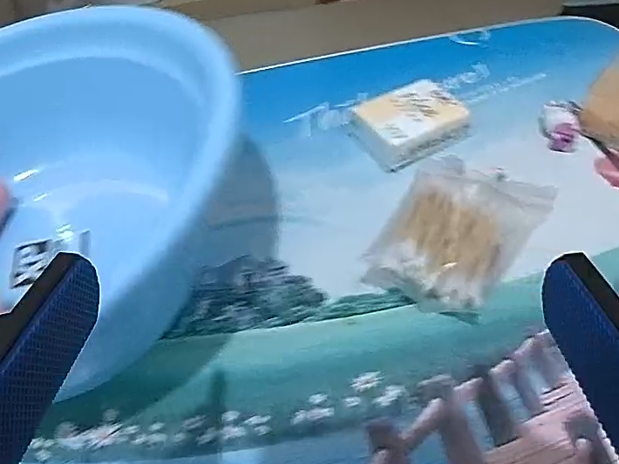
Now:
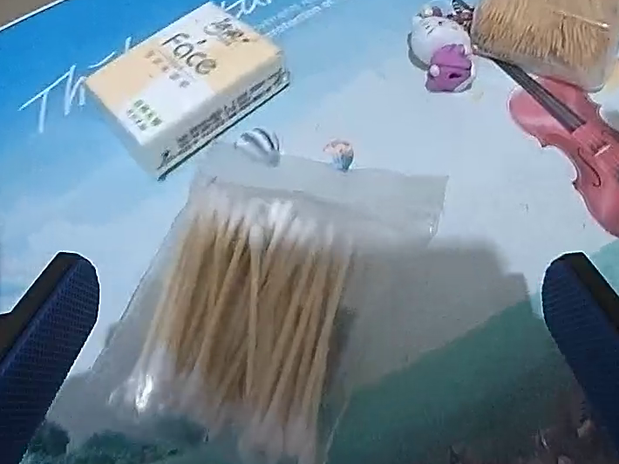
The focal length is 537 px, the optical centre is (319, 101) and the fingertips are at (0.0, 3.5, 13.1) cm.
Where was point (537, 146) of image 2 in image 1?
[608, 185]
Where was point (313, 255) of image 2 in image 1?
[484, 214]
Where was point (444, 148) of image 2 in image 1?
[555, 178]
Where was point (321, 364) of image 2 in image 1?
[485, 263]
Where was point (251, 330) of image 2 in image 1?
[453, 241]
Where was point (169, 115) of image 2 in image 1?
[411, 134]
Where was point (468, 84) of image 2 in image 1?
[572, 148]
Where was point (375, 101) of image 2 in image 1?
[517, 150]
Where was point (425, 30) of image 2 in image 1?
[551, 114]
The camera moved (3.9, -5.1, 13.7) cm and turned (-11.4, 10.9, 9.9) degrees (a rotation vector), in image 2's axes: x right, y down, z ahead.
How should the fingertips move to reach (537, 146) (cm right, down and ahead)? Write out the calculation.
In image 1: (608, 185)
Lens distortion: noticeable, but triangulation still works here
Corrected for the turn = (608, 185) rotated by (11.4, -10.9, -9.9) degrees = (487, 37)
Disparity in y = 37 - 146 = -109 px
Pixels from centre = 37 - 101 = -64 px
Depth = (focal length * move down - pixels from centre * move ahead) / disparity = (537 * (-5.1) - (-64) * 13.7) / (-109) = (-2738.7 - (-876.8)) / (-109) = -1861.9 / (-109) = 17.1 cm
Right of the camera ≈ 7.4 cm
Down from the camera ≈ 1.5 cm
From the fingertips = (right, down, depth) - fingertips = (7.4, 1.5, 17.1) - (0.0, 3.5, 13.1) = (7.4, -2.0, 4.0) cm
Between the fingers? no
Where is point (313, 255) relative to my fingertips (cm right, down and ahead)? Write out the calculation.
In image 1: (484, 214)
Lens distortion: small
Corrected for the turn = (484, 214) rotated by (11.4, -10.9, -9.9) degrees = (382, 84)
Disparity in y = 84 - 255 = -171 px
Pixels from centre = 84 - 101 = -17 px
Depth = (focal length * move down - pixels from centre * move ahead) / disparity = (537 * (-5.1) - (-17) * 13.7) / (-171) = (-2738.7 - (-232.9)) / (-171) = -2505.8 / (-171) = 14.7 cm
Right of the camera ≈ -0.2 cm
Down from the camera ≈ 4.4 cm
From the fingertips = (right, down, depth) - fingertips = (-0.2, 4.4, 14.7) - (0.0, 3.5, 13.1) = (-0.2, 0.9, 1.6) cm
Between the fingers? maybe
